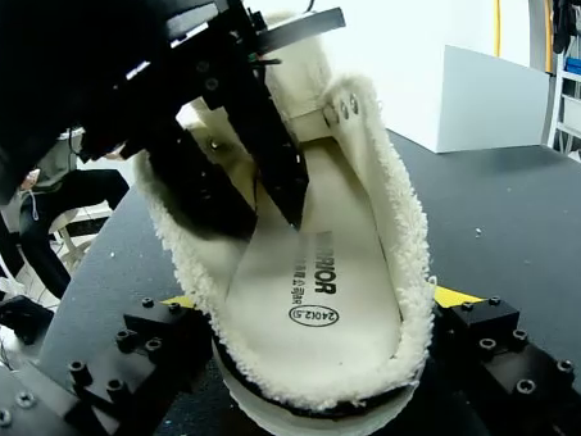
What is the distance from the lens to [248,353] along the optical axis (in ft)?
0.248

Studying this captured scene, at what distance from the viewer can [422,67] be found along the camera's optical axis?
0.913ft

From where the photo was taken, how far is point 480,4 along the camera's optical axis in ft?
3.511

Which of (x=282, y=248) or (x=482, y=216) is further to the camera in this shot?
(x=482, y=216)

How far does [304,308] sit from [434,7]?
1.901 meters

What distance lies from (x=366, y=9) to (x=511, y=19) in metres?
1.281

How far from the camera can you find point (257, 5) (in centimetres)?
111.1

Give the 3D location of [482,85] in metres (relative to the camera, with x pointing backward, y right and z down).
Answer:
(-0.257, 0.250, -0.172)

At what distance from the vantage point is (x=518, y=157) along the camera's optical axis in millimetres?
284

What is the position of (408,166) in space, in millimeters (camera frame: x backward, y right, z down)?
(-273, 129, -56)

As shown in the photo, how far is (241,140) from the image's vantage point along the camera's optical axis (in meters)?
0.113

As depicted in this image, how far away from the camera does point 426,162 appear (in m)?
0.279

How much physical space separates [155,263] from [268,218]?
0.282 feet

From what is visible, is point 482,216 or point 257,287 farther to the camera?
point 482,216

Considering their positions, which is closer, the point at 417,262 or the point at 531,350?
the point at 531,350

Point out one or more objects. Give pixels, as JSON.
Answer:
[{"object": "shoe", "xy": [386, 207]}]

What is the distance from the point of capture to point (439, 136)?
0.291 m

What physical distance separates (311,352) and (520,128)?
0.472m
